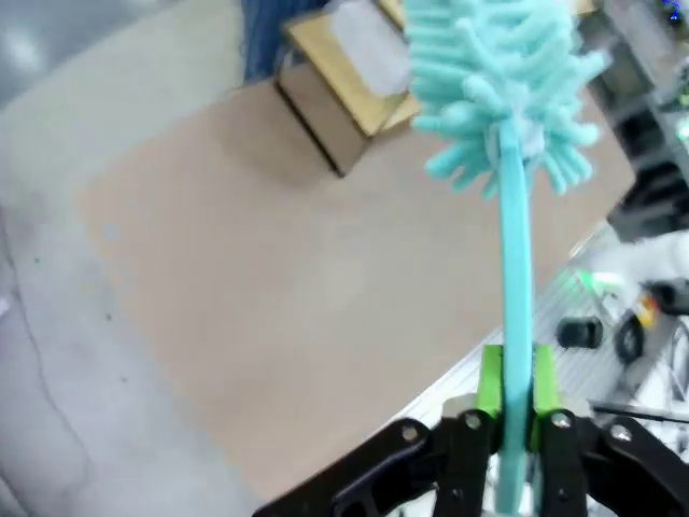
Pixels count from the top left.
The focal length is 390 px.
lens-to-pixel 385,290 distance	65.3 cm.
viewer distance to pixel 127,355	131.3 cm.
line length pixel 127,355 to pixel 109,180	102.2 cm.
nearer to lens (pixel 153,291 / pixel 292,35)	Pixel 292,35.
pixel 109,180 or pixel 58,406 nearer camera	Pixel 109,180.
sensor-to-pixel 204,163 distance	58.2 cm.
